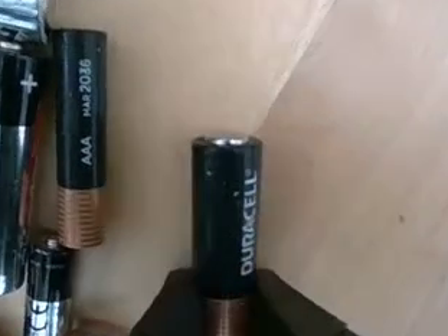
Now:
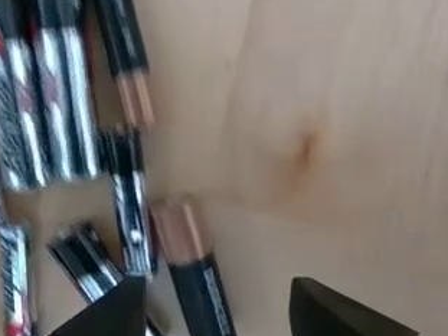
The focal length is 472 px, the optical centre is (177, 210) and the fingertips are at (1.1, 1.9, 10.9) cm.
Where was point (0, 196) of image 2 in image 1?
out of view
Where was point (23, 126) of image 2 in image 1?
out of view
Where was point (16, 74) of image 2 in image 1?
out of view
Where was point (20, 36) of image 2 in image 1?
out of view
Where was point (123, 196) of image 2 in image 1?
[35, 321]
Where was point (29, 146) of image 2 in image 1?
out of view
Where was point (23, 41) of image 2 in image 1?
out of view
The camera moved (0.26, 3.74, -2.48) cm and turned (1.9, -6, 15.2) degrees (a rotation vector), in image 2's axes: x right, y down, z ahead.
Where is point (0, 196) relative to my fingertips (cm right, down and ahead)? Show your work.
Match in image 1: out of view, so can't triangulate
Depth by eye ≈ 13.1 cm
Right of the camera = (x - centre x) × depth / focal length = (0 - 177) × 13.1 / 472 = -4.9 cm
Down from the camera = (y - centre y) × depth / focal length = (196 - 210) × 13.1 / 472 = -0.4 cm
From the fingertips = (right, down, depth) - fingertips = (-4.9, -0.4, 13.1) - (1.1, 1.9, 10.9) = (-6.0, -2.3, 2.2) cm
Is that point where the fingertips would close? no
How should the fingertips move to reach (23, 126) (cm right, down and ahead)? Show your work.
Match in image 1: out of view, so can't triangulate
Depth by eye ≈ 11.8 cm
Right of the camera = (x - centre x) × depth / focal length = (23 - 177) × 11.8 / 472 = -3.9 cm
Down from the camera = (y - centre y) × depth / focal length = (126 - 210) × 11.8 / 472 = -2.1 cm
From the fingertips = (right, down, depth) - fingertips = (-3.9, -2.1, 11.8) - (1.1, 1.9, 10.9) = (-5.0, -4.0, 0.9) cm
Is that point where the fingertips would close? no
